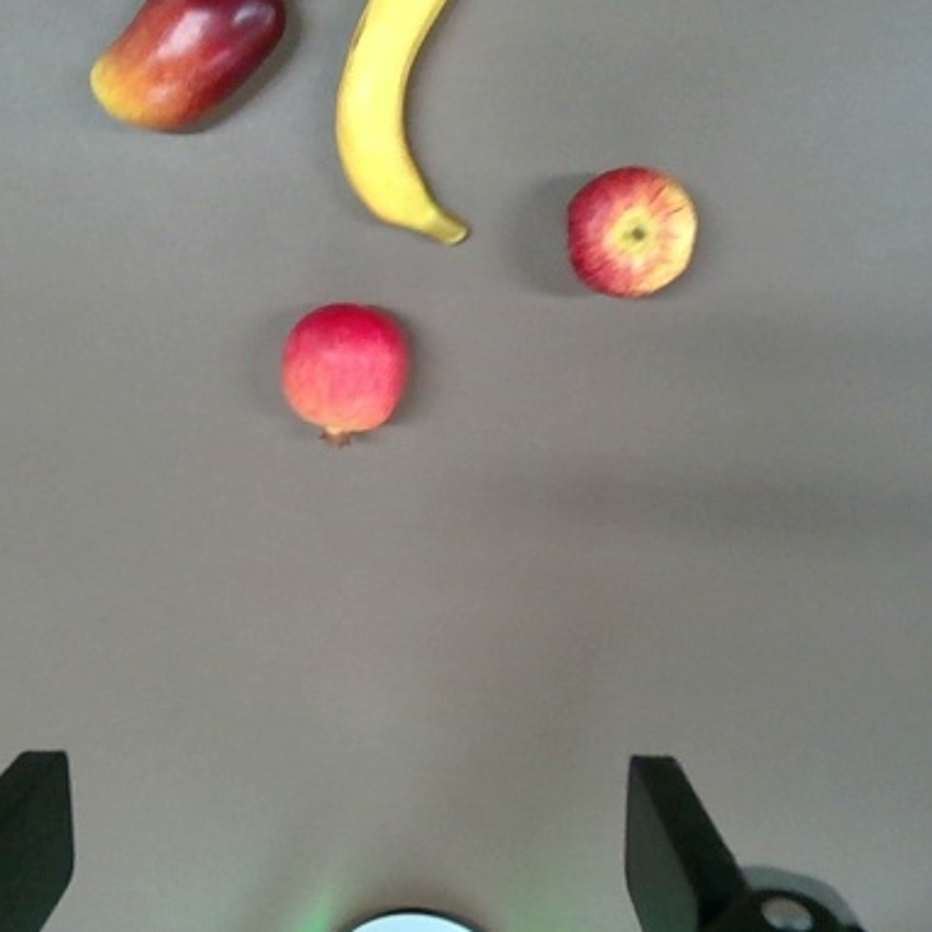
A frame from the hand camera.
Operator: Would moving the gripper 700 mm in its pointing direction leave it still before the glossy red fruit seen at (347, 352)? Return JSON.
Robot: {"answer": false}
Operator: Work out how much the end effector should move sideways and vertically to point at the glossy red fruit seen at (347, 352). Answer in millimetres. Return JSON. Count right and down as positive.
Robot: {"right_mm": -25, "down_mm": -83}
